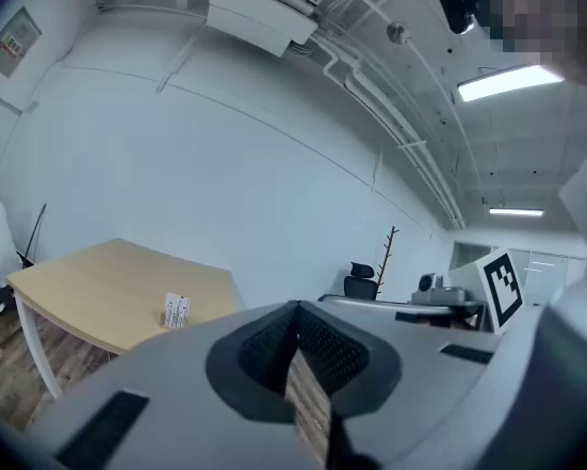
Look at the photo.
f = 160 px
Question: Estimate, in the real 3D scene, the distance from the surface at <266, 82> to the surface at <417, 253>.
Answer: 362 cm

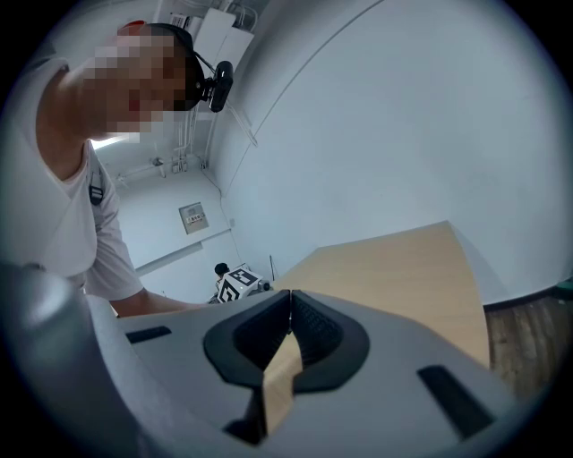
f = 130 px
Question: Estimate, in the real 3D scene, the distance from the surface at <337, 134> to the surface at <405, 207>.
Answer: 60 cm

